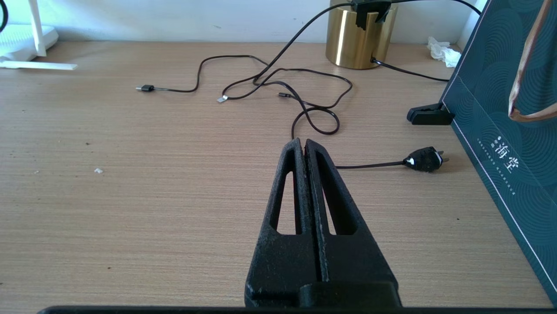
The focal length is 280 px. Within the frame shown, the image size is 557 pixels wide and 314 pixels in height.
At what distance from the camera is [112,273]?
0.27 m

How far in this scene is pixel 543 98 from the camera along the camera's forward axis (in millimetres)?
275

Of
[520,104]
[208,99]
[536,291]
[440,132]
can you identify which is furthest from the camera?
[208,99]

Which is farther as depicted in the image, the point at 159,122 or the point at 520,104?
the point at 159,122

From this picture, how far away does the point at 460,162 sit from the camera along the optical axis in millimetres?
378

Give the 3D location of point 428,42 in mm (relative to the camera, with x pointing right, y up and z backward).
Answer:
(289, 226, -554)

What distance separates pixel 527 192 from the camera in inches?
11.53

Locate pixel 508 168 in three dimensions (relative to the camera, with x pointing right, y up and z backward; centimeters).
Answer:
(25.6, -1.2, -31.8)

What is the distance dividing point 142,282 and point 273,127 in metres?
0.25

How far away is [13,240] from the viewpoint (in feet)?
0.98

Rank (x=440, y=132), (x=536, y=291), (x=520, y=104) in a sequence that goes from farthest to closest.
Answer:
(x=440, y=132), (x=520, y=104), (x=536, y=291)

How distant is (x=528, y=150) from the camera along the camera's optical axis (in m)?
0.29

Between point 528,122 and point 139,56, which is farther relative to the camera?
point 139,56

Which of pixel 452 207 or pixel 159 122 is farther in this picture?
pixel 159 122

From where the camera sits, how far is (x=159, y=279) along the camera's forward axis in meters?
0.27

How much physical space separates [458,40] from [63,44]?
842mm

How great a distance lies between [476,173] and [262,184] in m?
0.28

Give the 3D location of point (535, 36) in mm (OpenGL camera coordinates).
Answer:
(248, 118, -277)

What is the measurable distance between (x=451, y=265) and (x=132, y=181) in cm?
37.1

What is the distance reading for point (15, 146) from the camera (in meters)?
0.40

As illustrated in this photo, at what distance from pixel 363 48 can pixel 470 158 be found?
0.25 meters

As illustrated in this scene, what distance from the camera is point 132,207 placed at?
325 mm

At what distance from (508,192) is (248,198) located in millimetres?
295
